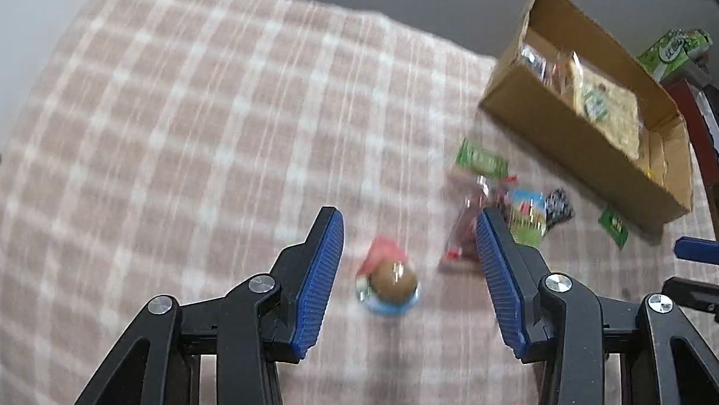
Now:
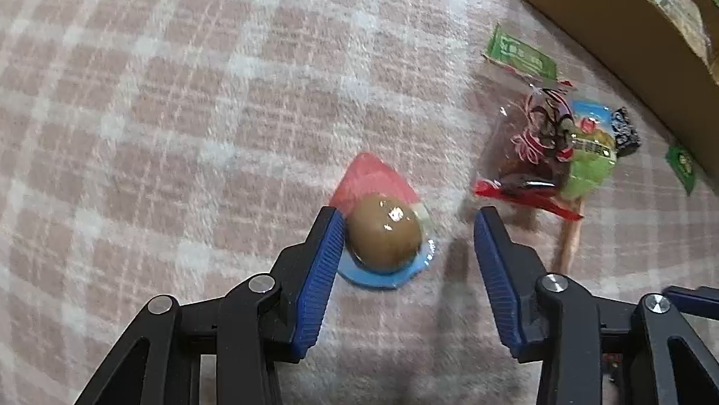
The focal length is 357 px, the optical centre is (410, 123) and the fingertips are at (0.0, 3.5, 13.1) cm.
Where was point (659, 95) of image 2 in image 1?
[592, 175]
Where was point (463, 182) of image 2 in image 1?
[440, 248]
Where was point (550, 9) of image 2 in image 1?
[507, 118]
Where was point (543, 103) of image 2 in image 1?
[490, 198]
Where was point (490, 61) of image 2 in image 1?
[459, 166]
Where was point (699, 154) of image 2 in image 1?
[633, 214]
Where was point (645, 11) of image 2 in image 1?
[576, 123]
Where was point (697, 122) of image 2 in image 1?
[628, 192]
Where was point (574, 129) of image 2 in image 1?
[515, 212]
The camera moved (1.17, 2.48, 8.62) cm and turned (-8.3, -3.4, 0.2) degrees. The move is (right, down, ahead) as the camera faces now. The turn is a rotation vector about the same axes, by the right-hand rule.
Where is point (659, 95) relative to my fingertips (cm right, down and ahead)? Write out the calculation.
Match in image 1: (592, 175)
Lens distortion: too large to triangulate
Estimated depth ≈ 20.6 cm
Right of the camera ≈ 17.6 cm
Down from the camera ≈ -2.0 cm
From the fingertips = (right, down, depth) − fingertips = (17.6, -2.0, 20.6) − (0.0, 3.5, 13.1) = (17.6, -5.5, 7.5) cm
Between the fingers? no
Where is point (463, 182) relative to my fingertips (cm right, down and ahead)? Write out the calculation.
Match in image 1: (440, 248)
Lens distortion: too large to triangulate
Estimated depth ≈ 15.0 cm
Right of the camera = (x − centre x) × depth / focal length = (463 − 410) × 15.0 / 357 = 2.2 cm
Down from the camera = (y − centre y) × depth / focal length = (182 − 123) × 15.0 / 357 = 2.5 cm
From the fingertips = (right, down, depth) − fingertips = (2.2, 2.5, 15.0) − (0.0, 3.5, 13.1) = (2.2, -1.0, 1.9) cm
Between the fingers? no
